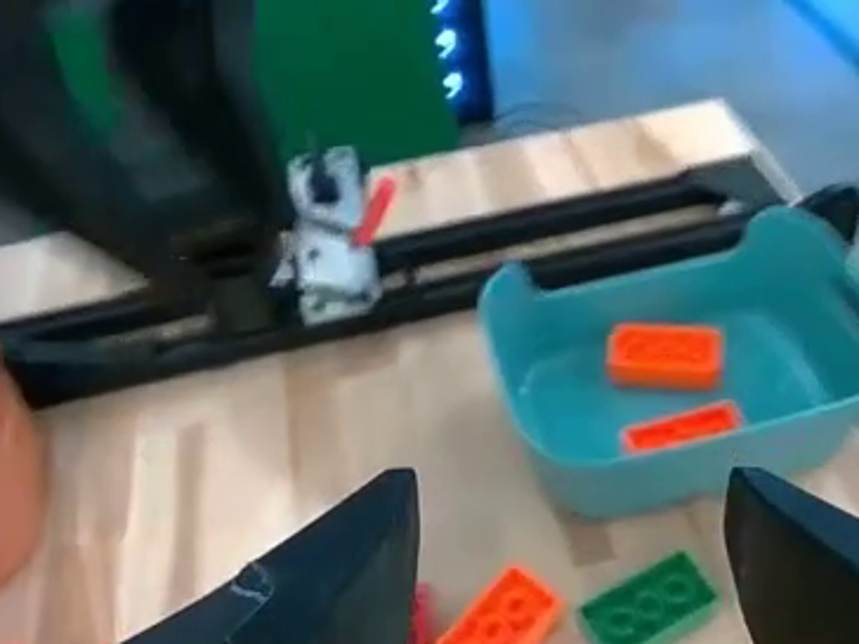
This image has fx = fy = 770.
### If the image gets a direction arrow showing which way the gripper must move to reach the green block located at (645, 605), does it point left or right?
right

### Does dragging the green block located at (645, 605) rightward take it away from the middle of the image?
yes

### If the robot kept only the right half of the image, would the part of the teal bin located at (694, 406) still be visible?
yes

